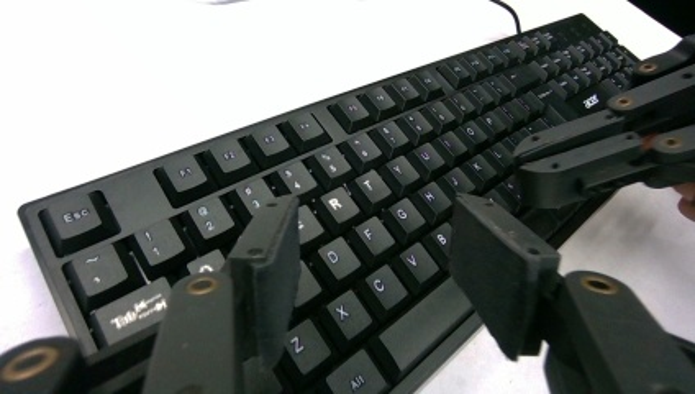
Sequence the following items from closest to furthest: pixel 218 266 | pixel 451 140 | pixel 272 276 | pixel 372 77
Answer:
1. pixel 272 276
2. pixel 218 266
3. pixel 451 140
4. pixel 372 77

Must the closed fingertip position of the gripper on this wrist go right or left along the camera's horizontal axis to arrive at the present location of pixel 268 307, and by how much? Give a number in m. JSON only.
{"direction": "left", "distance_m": 0.026}

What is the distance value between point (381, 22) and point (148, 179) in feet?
0.681

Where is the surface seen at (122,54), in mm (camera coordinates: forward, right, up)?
(188, -120, 76)

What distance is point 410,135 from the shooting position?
0.606ft

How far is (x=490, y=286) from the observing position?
8.3 centimetres

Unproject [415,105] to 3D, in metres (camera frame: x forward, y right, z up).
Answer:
(0.199, 0.038, 0.051)

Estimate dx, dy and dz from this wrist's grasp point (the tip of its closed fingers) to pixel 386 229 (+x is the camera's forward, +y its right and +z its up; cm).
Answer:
(3.7, 0.7, -0.6)

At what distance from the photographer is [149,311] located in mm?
113

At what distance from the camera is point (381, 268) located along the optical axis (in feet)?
0.465

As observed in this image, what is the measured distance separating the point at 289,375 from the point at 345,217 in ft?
0.202

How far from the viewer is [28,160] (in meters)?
0.147

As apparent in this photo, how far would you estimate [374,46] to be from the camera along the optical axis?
0.249 metres

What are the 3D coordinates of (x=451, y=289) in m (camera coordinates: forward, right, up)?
(0.147, 0.043, -0.038)

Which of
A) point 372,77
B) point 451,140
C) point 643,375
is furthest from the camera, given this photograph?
point 372,77

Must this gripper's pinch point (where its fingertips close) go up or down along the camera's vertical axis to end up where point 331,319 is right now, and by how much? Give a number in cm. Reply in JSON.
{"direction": "down", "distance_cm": 3.6}

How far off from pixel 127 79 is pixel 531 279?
0.659ft

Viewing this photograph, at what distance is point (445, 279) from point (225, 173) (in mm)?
100

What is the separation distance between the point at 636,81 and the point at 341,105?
133 mm

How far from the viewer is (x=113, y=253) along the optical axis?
0.118 m

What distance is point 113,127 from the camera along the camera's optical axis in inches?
6.49

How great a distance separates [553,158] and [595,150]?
0.047ft

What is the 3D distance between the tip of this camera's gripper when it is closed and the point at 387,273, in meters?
0.037

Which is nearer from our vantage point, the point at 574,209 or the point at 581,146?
the point at 581,146

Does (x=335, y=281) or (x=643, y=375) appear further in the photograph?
(x=335, y=281)

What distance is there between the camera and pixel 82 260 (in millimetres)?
114

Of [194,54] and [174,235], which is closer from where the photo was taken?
[174,235]
